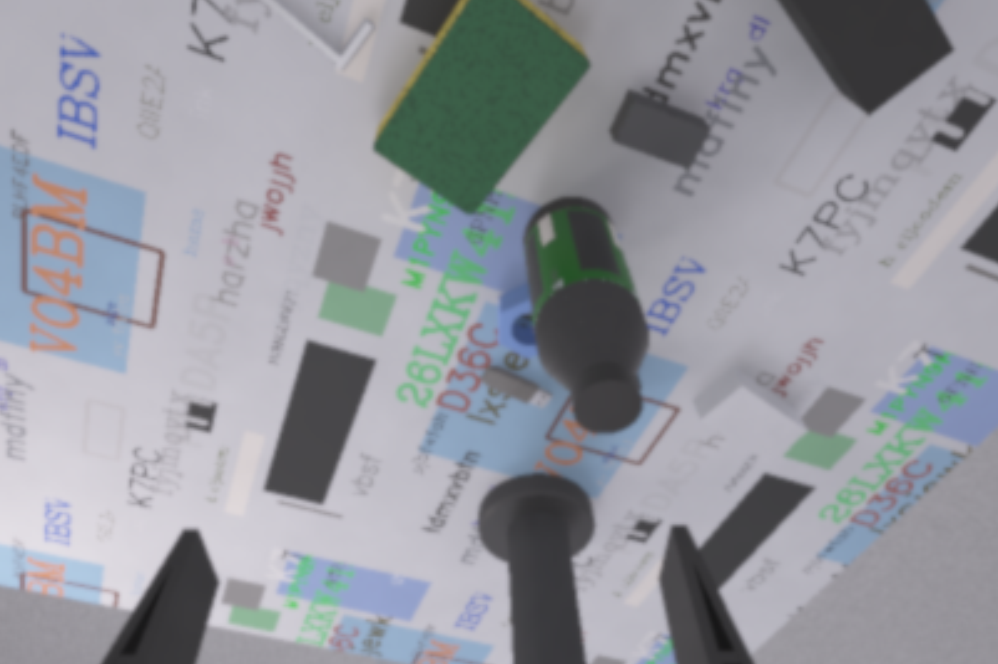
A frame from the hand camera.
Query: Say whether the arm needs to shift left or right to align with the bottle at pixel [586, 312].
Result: right
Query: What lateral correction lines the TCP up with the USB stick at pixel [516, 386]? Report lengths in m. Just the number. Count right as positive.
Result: 0.033
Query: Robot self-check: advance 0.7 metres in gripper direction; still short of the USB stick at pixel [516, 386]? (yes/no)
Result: no
